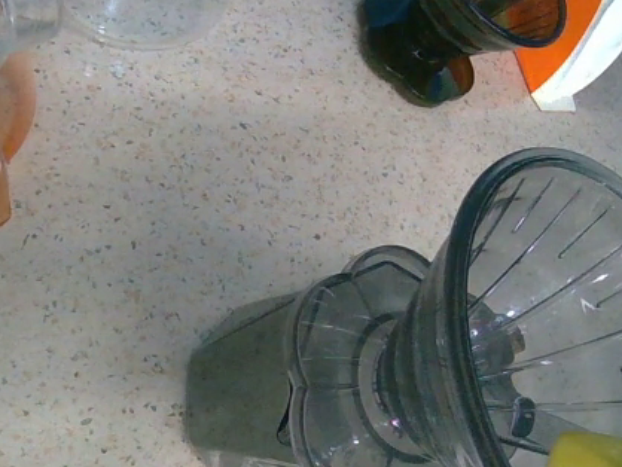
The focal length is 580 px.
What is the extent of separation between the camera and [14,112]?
25.4cm

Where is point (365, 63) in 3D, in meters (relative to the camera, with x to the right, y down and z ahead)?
(0.035, -0.113, 0.393)

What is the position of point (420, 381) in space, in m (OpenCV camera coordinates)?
(0.025, 0.034, 0.137)

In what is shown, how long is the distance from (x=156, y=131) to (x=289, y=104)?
0.087 m

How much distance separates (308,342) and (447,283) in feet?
0.240

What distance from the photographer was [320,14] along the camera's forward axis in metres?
0.386

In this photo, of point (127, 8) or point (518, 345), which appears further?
point (127, 8)

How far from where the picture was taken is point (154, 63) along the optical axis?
306mm

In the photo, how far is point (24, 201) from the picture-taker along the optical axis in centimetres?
24.7

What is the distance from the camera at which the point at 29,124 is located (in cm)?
25.6

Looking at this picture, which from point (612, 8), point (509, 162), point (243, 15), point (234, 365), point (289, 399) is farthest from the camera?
point (612, 8)

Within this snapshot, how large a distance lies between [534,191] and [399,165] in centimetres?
21.9

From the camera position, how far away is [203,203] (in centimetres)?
29.4

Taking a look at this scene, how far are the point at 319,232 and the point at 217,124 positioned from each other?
82mm

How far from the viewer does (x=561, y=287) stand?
184 mm

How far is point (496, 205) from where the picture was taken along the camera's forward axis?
0.149m

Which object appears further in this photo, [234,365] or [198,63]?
[198,63]
